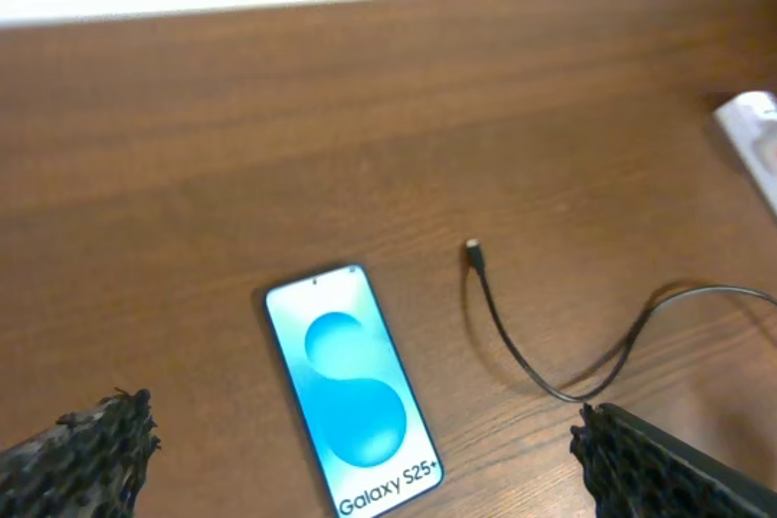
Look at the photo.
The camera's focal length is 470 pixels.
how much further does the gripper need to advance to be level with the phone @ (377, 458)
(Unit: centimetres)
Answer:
14.1 centimetres.
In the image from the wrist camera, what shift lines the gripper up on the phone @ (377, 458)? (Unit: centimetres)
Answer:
Right: 0.3 centimetres and down: 17.2 centimetres.
